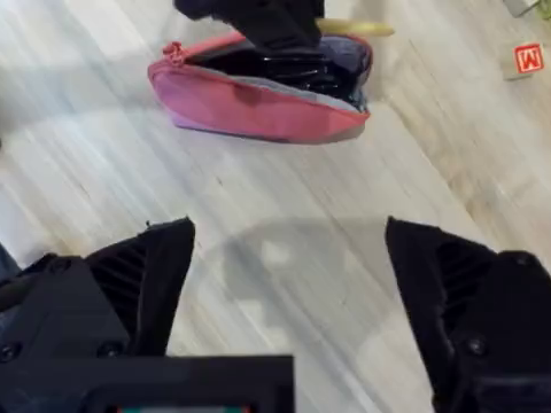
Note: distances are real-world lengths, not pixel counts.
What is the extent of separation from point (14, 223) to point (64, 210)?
5.8cm

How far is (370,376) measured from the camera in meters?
0.494

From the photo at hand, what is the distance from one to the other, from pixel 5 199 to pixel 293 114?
1.115ft

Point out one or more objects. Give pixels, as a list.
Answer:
- yellow pen [357, 28]

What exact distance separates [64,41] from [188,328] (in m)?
0.355

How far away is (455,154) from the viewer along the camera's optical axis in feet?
1.601

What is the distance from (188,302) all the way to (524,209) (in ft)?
1.343

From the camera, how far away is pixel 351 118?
1.335ft

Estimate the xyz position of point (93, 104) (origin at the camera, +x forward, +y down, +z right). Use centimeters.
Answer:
(48.0, -11.5, -20.6)

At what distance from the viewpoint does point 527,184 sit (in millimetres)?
490

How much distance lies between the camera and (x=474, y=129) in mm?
488

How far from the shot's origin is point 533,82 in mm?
487

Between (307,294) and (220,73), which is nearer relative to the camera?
(220,73)

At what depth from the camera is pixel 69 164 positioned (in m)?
0.482

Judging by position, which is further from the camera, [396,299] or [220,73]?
[396,299]

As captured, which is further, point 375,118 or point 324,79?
point 375,118

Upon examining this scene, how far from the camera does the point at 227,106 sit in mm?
415

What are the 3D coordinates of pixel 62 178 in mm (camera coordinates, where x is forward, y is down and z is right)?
(482, -32, -241)
